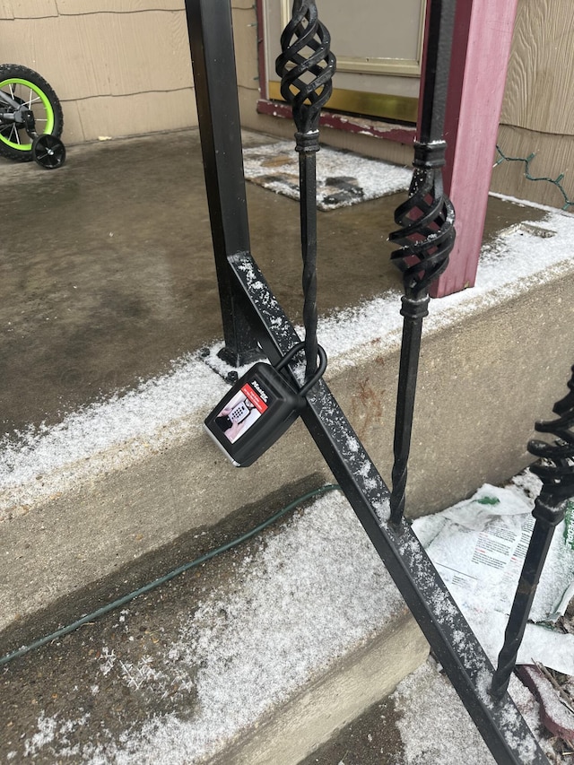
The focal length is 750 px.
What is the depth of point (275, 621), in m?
0.971
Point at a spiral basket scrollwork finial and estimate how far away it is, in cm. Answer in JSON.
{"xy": [423, 223], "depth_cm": 68.7}
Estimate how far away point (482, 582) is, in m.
1.238
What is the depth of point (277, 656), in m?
0.938
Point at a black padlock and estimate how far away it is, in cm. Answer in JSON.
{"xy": [259, 409], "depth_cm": 90.0}
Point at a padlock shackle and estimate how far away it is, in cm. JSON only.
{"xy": [317, 373], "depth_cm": 87.7}
